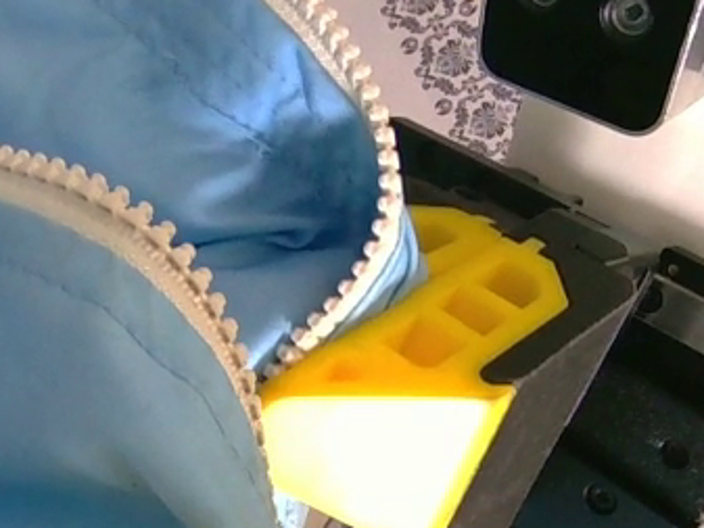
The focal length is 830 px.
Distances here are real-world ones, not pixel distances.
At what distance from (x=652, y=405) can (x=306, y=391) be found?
0.09 meters

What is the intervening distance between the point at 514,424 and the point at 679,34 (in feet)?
0.23

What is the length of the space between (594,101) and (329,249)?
2.62 inches

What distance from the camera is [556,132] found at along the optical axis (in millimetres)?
188

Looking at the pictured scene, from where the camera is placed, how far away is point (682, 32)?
145 millimetres

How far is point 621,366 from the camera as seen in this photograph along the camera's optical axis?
0.17m

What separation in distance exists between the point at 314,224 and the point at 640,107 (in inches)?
2.73

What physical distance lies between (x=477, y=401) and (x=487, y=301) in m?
0.02

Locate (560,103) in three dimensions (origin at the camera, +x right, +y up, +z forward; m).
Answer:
(0.040, 0.031, 0.167)

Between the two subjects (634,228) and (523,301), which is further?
(634,228)

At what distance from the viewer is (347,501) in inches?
4.98

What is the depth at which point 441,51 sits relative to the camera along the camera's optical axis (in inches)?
27.69

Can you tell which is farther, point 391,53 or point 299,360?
point 391,53

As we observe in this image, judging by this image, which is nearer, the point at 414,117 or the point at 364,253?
the point at 364,253

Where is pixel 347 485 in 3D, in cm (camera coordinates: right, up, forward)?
(-0.1, -3.4, 12.5)

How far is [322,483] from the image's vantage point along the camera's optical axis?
0.12 meters

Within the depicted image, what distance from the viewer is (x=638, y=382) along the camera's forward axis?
0.564 feet

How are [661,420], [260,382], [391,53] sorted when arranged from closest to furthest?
1. [260,382]
2. [661,420]
3. [391,53]

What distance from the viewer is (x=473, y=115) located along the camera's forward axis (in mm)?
706

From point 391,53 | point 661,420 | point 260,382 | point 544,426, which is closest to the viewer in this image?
point 260,382

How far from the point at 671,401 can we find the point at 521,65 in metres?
0.07

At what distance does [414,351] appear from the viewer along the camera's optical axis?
135 millimetres

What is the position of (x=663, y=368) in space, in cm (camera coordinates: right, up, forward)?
(6.3, -2.2, 17.4)
